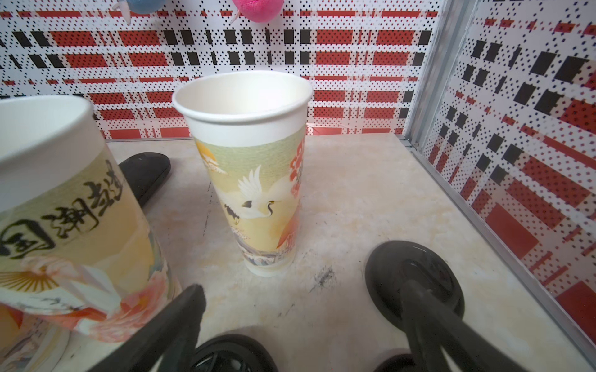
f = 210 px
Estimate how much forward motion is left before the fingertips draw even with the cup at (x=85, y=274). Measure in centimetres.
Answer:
1.7 centimetres
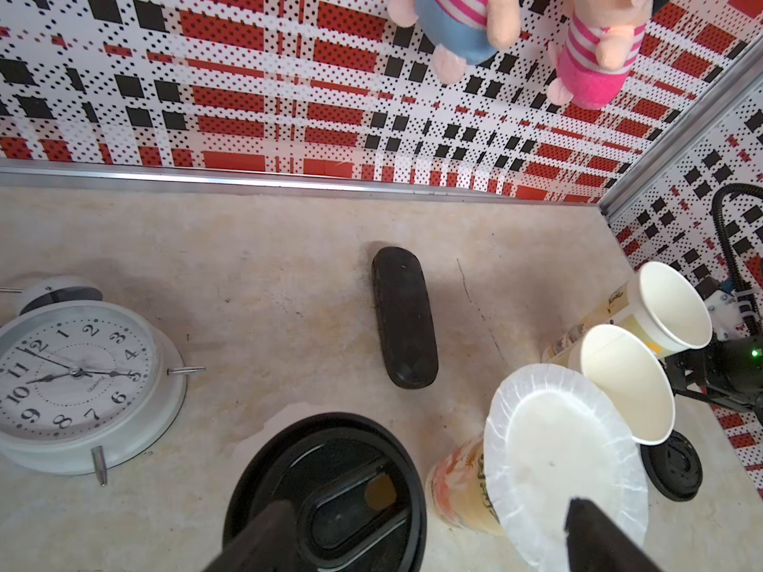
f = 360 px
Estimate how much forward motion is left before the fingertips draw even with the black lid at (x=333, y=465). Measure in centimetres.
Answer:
5.2 centimetres
